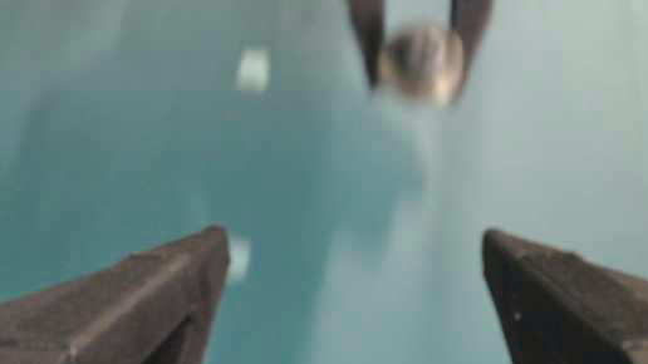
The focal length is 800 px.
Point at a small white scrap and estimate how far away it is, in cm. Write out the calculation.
Location: (255, 59)
Endpoints: (237, 70), (269, 70)
Size in the image = 269 - 237 = 32 px
True size: about 1.3 cm
Distance = focal length * true size / size in the image = 800 * 1.3 / 32 = 32.5 cm
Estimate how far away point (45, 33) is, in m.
0.331
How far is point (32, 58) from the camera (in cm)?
32.4
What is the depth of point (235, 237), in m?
0.310
